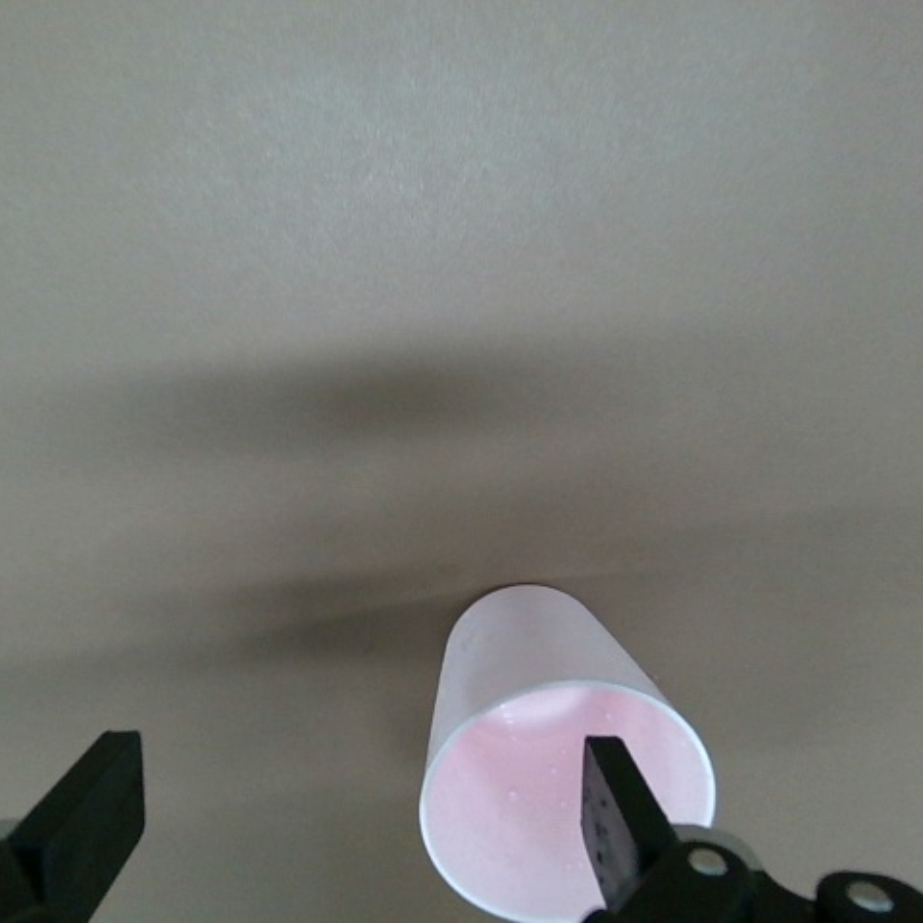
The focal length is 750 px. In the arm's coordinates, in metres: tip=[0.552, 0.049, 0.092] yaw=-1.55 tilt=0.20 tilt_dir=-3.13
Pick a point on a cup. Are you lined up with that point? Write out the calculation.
Cup: at (537, 681)
Where the gripper would land: (383, 567)
Error right in the picture ≈ 0.041 m
Error up in the picture ≈ 0.001 m
Picture right, in the arm's axes = (cos(yaw), sin(yaw)) = (cos(-1.55), sin(-1.55)) = (0.021, -1.000)
Picture up, in the arm's axes = (-sin(yaw), cos(yaw)) = (1.000, 0.021)
Move = error right × picture right + error up × picture up = 0.041 × (0.021, -1.000) + 0.001 × (1.000, 0.021) = (0.002, -0.041) m
Target = tip + move = (0.552, 0.049) + (0.002, -0.041) = (0.554, 0.008) m
Distance to move = √(0.002² + (-0.041)²) = 0.041 m
Lined up (within 0.02 m)? 0.041 ≥ 0.02, so no
